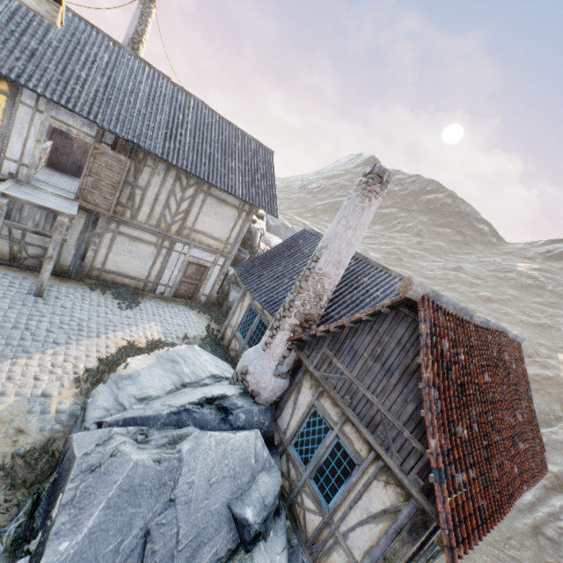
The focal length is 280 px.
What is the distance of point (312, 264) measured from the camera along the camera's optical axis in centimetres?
725

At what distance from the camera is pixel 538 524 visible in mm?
20359

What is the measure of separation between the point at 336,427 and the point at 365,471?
948 mm

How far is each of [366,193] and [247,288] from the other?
5554 mm

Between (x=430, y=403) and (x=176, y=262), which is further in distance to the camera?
(x=176, y=262)

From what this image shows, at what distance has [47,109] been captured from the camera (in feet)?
28.9

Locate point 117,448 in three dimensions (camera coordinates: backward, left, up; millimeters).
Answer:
(-4734, 2759, -2804)

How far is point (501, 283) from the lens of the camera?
62.9 metres

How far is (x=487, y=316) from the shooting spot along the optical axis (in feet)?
157

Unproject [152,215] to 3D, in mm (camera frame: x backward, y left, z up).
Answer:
(-11641, 5329, 2746)

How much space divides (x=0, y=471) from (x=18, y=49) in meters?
10.9

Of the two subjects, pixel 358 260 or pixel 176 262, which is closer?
pixel 358 260

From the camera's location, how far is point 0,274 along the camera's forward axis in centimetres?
945

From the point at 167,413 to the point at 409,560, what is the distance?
5.05m

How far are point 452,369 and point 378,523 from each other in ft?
10.2

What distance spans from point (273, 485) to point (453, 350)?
4.78 meters

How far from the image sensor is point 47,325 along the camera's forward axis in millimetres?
8383

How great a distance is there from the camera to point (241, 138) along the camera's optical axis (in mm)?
14398

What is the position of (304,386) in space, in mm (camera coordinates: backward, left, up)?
(-7164, -593, -2675)

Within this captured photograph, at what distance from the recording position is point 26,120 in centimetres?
873

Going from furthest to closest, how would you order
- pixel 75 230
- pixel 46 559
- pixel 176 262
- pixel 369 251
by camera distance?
pixel 369 251
pixel 176 262
pixel 75 230
pixel 46 559

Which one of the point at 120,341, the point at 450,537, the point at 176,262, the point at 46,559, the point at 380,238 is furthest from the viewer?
the point at 380,238

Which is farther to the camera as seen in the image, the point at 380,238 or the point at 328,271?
the point at 380,238
